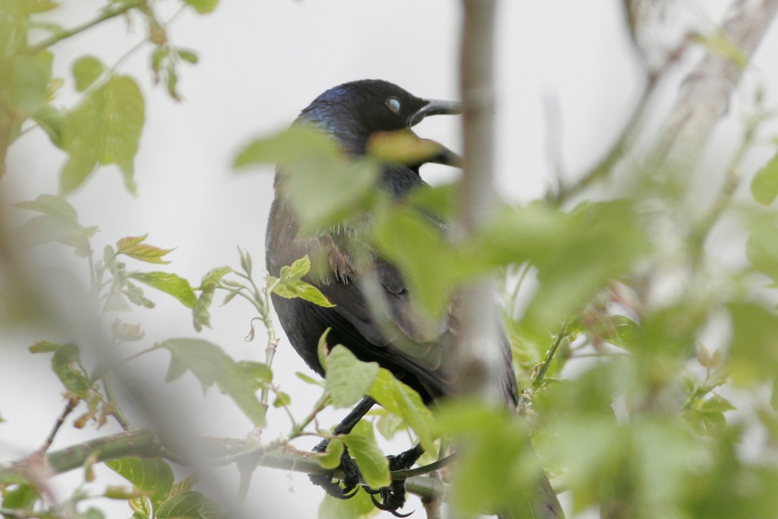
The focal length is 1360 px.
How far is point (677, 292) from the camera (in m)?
0.313
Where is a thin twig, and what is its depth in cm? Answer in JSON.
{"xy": [549, 357], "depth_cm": 48.9}
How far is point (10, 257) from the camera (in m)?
0.298
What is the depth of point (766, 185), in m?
0.368
